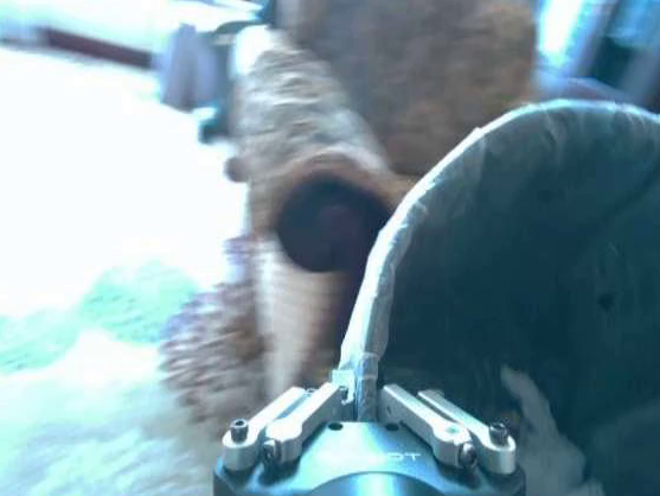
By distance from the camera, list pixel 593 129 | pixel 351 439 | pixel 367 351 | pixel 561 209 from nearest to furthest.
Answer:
pixel 351 439 < pixel 367 351 < pixel 593 129 < pixel 561 209

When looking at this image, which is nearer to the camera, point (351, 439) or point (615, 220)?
point (351, 439)

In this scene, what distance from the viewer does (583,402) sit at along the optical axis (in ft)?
0.871

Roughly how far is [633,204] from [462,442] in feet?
0.602

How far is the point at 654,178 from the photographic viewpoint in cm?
21.6

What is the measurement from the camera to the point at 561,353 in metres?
0.282

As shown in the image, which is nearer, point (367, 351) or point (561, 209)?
point (367, 351)

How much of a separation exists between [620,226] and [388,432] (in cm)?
19.3

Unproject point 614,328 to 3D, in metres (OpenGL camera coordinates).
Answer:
(0.187, -0.040, -0.249)

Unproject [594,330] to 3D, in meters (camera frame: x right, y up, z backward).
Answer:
(0.182, -0.042, -0.260)

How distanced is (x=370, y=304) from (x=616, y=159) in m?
0.164

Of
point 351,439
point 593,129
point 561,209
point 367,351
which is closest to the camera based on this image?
point 351,439

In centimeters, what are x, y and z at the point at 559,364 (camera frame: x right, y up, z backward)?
(17.2, -6.5, -28.3)

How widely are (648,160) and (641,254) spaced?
45 mm

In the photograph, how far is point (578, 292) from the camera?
0.877ft

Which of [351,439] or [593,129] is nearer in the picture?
[351,439]

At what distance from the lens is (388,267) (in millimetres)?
185

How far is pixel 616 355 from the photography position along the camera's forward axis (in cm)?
24.8

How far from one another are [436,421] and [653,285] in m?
0.180

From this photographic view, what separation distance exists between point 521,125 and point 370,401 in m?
0.148

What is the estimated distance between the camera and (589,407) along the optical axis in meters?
0.261

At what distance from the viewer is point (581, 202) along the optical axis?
0.241m

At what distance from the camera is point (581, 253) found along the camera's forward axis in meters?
0.260
